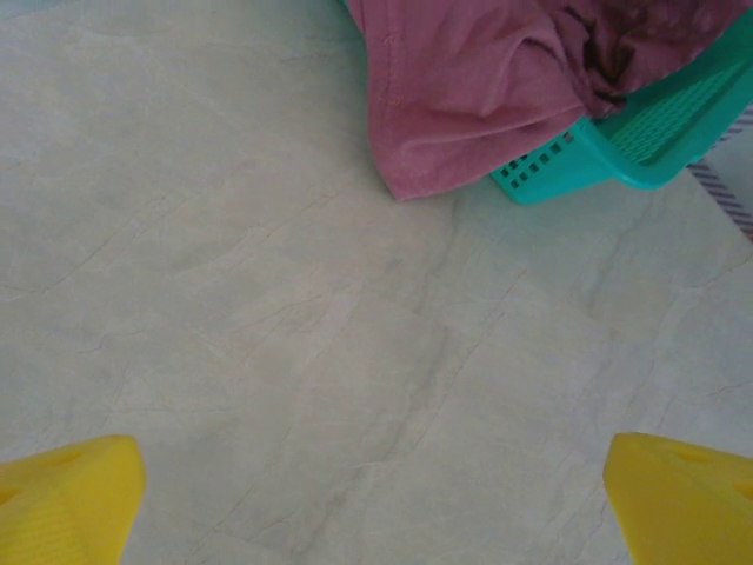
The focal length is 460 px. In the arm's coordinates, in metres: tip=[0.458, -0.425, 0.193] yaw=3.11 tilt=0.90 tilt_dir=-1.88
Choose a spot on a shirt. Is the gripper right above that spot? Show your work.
Shirt: at (471, 94)
Where the gripper would land: (269, 470)
Gap right in the image ~ 0.079 m
Gap up in the image ~ 0.183 m
Image right, in the arm's axes = (cos(yaw), sin(yaw)) = (cos(3.11), sin(3.11)) = (-1.000, 0.032)
Image up, in the arm's axes = (-sin(yaw), cos(yaw)) = (-0.032, -1.000)
Move = gap right * image right + gap up * image up = 0.079 * (-1.000, 0.032) + 0.183 * (-0.032, -1.000) = (-0.085, -0.180) m
New position = tip + move = (0.458, -0.425) + (-0.085, -0.180) = (0.373, -0.605) m
Length of the move = sqrt((-0.085)**2 + (-0.180)**2) = 0.199 m
Lined up (within 0.02 m)? 0.199 >= 0.02, so no
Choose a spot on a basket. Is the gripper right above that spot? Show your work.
Basket: at (634, 147)
Where the gripper would land: (269, 470)
Gap right in the image ~ 0.217 m
Gap up in the image ~ 0.199 m
Image right, in the arm's axes = (cos(yaw), sin(yaw)) = (cos(3.11), sin(3.11)) = (-1.000, 0.032)
Image up, in the arm's axes = (-sin(yaw), cos(yaw)) = (-0.032, -1.000)
Move = gap right * image right + gap up * image up = 0.217 * (-1.000, 0.032) + 0.199 * (-0.032, -1.000) = (-0.223, -0.192) m
New position = tip + move = (0.458, -0.425) + (-0.223, -0.192) = (0.235, -0.617) m
Length of the move = sqrt((-0.223)**2 + (-0.192)**2) = 0.294 m
Lined up (within 0.02 m)? 0.294 >= 0.02, so no
